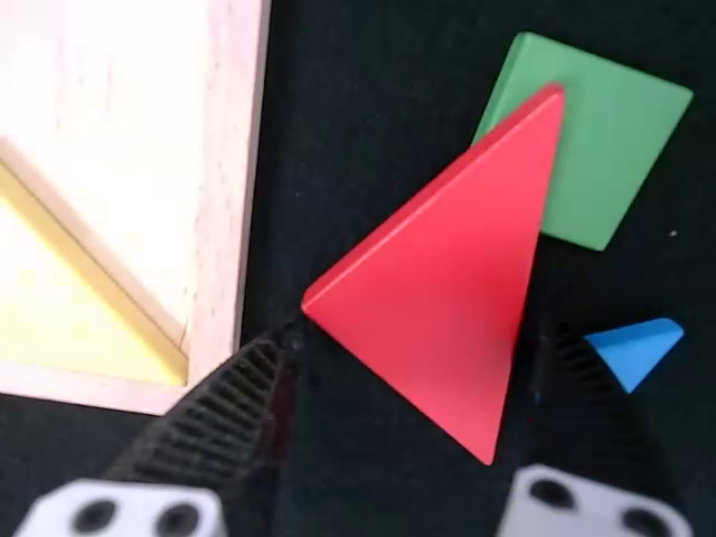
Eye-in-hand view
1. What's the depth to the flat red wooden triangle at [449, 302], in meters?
roughly 0.124 meters
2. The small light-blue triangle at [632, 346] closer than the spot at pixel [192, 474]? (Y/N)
N
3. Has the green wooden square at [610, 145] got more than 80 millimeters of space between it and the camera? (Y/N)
Y
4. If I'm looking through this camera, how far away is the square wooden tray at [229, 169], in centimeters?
roughly 11.0 centimeters
